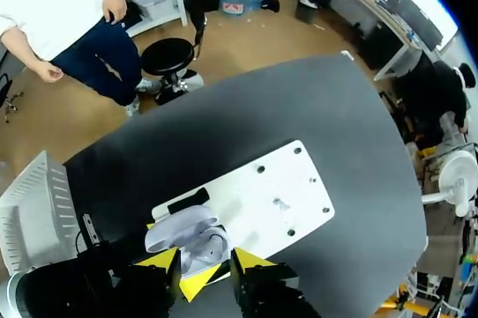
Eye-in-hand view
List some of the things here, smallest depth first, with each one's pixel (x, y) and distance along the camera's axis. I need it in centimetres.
white board with holes: [270, 203], 30.2 cm
black office chair: [169, 59], 84.5 cm

